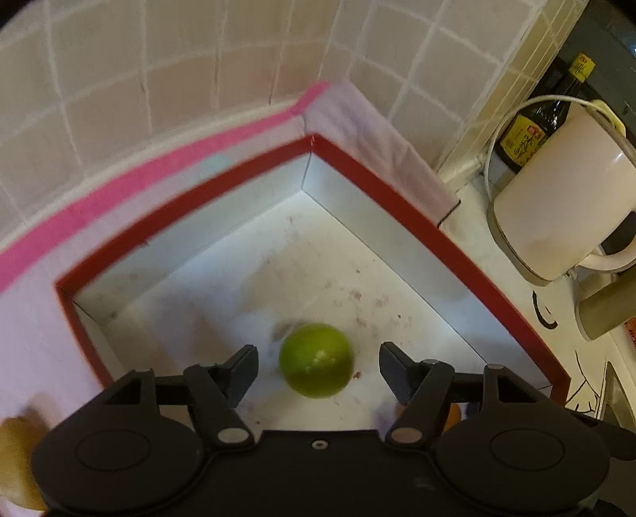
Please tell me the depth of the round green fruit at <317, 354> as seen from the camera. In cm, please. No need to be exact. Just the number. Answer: 16
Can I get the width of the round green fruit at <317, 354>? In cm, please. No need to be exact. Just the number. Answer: 4
